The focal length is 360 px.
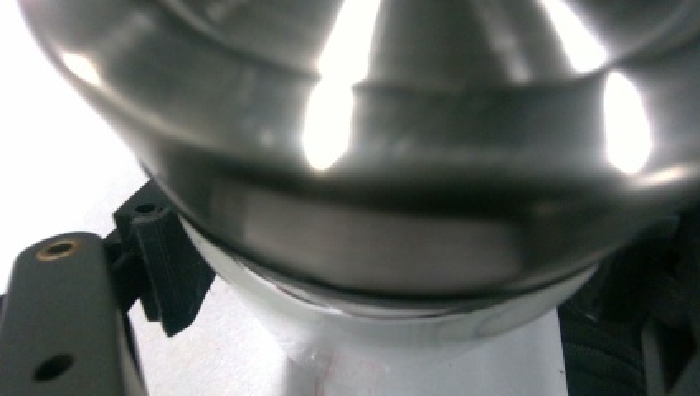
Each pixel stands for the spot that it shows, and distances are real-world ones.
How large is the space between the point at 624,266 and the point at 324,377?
0.117 metres

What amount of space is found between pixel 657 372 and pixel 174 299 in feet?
0.311

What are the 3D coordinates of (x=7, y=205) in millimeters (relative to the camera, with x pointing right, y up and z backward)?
(-173, -4, -180)

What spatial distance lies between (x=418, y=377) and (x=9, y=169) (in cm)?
23.4

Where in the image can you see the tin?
[372,124]

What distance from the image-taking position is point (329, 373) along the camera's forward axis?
148mm

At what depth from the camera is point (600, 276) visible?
0.247 feet

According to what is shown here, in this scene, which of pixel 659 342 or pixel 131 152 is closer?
pixel 659 342

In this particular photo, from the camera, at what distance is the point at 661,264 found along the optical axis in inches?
2.76

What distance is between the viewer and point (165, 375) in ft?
0.484

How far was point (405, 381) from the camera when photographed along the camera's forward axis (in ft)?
0.503

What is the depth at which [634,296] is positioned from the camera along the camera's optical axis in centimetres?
7.6

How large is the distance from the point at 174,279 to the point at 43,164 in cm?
17.6

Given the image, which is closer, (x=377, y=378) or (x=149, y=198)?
(x=149, y=198)

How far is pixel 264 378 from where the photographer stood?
15.0 cm

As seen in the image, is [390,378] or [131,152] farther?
[131,152]

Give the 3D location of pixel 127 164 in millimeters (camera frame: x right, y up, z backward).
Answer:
(-124, 19, -198)

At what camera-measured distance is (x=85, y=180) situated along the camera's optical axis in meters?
0.191
